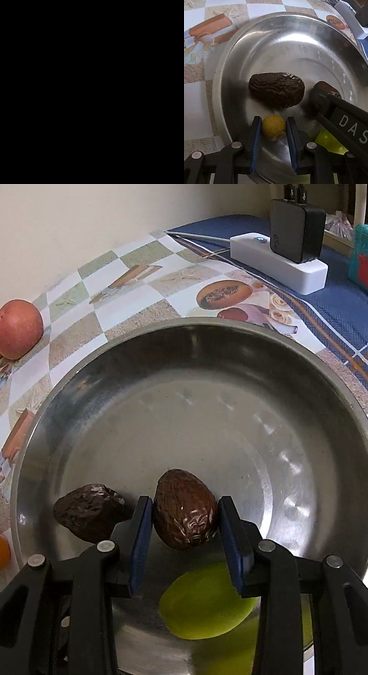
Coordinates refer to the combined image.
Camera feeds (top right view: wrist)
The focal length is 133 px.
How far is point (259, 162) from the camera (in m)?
0.104
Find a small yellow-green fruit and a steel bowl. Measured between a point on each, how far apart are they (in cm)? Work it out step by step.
Small yellow-green fruit: at (274, 127), depth: about 11.0 cm
Steel bowl: at (291, 24), depth: about 17.0 cm
Offset across the image: about 12.4 cm
Depth offset = 17.0 - 11.0 = 6.0 cm
Distance = sqrt(offset across the image^2 + depth offset^2) = sqrt(12.4^2 + 6.0^2) = 13.8 cm
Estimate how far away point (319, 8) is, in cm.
23.4
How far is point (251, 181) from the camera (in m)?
0.108
